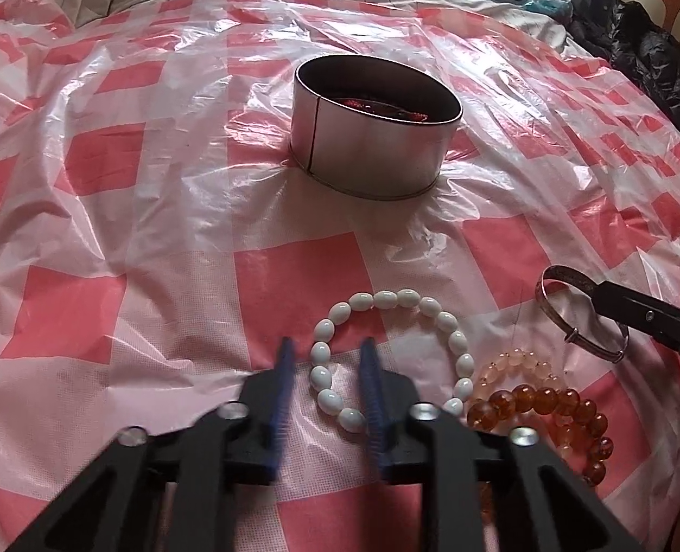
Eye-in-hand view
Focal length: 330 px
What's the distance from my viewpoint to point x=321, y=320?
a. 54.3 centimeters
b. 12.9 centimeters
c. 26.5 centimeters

b

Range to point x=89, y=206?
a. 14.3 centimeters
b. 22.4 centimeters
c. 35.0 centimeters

a

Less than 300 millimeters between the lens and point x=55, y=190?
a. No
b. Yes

b

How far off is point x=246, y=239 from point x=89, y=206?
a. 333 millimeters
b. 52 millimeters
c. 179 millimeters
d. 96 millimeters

d

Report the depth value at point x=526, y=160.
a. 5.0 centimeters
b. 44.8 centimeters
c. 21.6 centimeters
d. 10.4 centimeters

c

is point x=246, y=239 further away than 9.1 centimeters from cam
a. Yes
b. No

a

